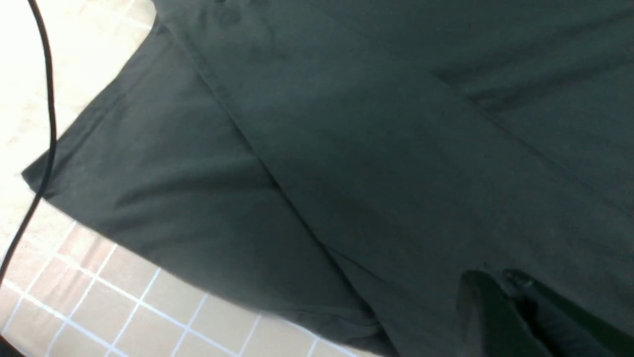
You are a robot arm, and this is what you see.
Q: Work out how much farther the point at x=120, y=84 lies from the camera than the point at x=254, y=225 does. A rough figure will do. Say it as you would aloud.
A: Three inches.
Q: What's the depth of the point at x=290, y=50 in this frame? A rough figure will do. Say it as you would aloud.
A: Sixteen inches.
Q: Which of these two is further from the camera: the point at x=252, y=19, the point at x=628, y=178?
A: The point at x=252, y=19.
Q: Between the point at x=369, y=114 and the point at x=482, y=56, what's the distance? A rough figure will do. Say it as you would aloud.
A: Four inches.
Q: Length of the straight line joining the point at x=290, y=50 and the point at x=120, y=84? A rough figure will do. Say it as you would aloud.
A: Seven inches.
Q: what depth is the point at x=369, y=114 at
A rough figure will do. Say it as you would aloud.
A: Sixteen inches.
